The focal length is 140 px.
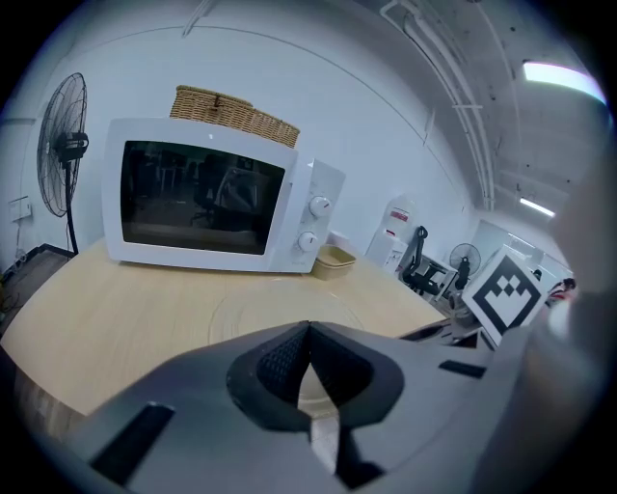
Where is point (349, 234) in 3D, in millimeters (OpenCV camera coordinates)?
(429, -151, 1490)

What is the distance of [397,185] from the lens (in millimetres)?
1452

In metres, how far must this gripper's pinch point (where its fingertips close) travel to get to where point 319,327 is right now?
0.014

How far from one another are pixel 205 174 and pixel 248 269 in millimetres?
189

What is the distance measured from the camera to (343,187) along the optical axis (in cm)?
124.4

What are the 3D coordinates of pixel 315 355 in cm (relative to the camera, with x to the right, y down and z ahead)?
(0.5, 7.7, 9.2)

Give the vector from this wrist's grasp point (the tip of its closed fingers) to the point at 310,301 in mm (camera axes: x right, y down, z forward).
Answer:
(-3, 52, 174)

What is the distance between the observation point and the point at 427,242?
2.179 meters

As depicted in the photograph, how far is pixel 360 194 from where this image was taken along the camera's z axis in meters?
1.331

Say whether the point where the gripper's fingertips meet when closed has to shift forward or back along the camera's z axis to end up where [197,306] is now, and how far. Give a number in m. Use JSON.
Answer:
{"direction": "forward", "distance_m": 0.070}

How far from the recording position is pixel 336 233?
543 mm

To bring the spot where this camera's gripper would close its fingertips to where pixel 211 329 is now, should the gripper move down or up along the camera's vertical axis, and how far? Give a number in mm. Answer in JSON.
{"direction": "down", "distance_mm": 54}

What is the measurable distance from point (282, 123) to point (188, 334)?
0.449 meters

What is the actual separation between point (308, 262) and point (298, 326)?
0.246 meters

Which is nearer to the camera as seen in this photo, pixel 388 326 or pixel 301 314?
pixel 301 314

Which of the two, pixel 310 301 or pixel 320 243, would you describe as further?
pixel 320 243

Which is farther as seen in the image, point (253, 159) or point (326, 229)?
point (326, 229)

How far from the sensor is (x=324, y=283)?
1.208 feet

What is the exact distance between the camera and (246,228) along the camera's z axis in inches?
9.78

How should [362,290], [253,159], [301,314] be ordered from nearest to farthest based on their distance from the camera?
[253,159] < [301,314] < [362,290]

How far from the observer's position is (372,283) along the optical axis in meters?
0.456

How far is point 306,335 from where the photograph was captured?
0.313 ft

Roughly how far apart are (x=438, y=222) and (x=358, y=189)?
201.3 cm

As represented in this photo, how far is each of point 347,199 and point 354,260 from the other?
41.02 inches

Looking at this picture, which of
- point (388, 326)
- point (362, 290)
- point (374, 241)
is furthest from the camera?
point (374, 241)

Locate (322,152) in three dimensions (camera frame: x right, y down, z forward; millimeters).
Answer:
(113, -781, 1052)

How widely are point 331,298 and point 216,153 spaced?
34.4cm
